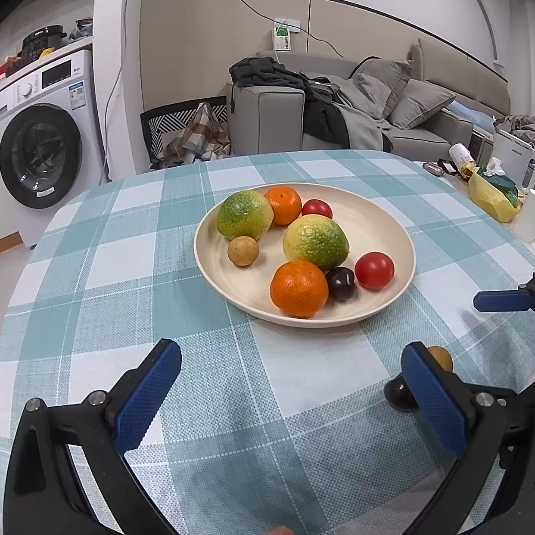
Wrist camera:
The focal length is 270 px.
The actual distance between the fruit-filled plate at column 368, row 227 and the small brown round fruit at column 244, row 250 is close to 14.1 cm.
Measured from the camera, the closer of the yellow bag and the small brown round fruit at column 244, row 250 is the small brown round fruit.
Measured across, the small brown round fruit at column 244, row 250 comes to 2.6 cm.
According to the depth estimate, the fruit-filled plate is 27.8 cm from the camera.
